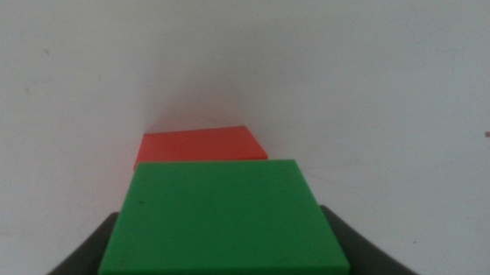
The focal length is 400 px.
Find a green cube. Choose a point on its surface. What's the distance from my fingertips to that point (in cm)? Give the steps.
Where the fingertips would meet: pixel (222, 244), depth ~ 11.9 cm
Green cube: pixel (222, 234), depth ~ 9.0 cm
Forward = object depth - fingertip depth = 9.0 - 11.9 = -2.9 cm
Right of the fingertips ~ -0.1 cm
Down from the fingertips ~ -1.0 cm
Total distance = sqrt(forward**2 + right**2 + down**2) = sqrt((-2.9)**2 + (-0.1)**2 + (-1.0)**2) = 3.1 cm
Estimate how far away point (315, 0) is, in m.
0.183
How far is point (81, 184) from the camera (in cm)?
19.0
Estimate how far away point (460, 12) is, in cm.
19.1
